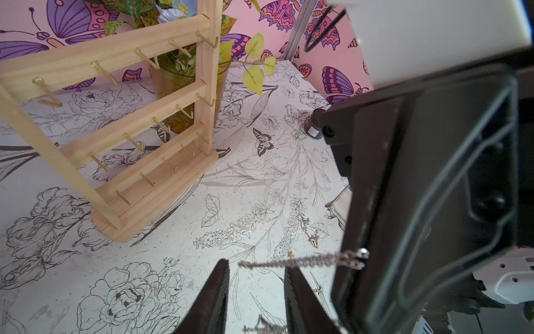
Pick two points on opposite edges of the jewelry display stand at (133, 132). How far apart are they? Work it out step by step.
Actual size: about 27.2 cm
Opposite edges: (104, 37), (158, 213)
Apparent size = sqrt((158 - 104)^2 + (213 - 37)^2) = 184 px
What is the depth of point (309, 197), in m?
0.48
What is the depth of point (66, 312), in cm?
26.2
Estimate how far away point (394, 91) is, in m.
0.08
